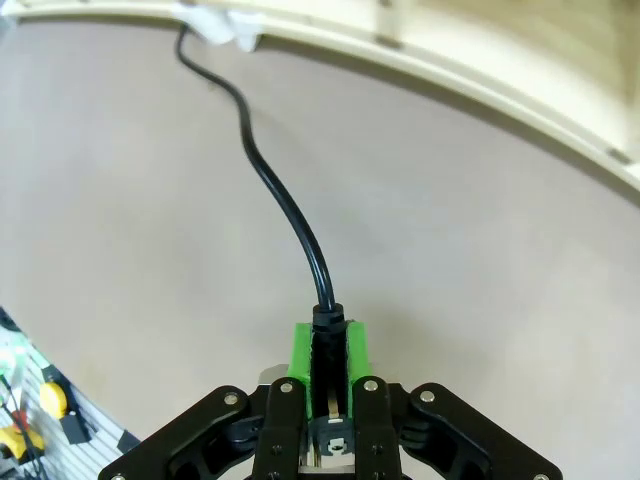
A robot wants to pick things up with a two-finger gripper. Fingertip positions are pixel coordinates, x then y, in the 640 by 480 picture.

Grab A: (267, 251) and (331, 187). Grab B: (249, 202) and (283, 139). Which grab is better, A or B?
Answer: B

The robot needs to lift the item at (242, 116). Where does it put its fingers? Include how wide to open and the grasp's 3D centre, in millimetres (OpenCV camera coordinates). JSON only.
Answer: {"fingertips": [[234, 197], [297, 141]], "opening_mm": 50, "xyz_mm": [-33, -47, 211]}

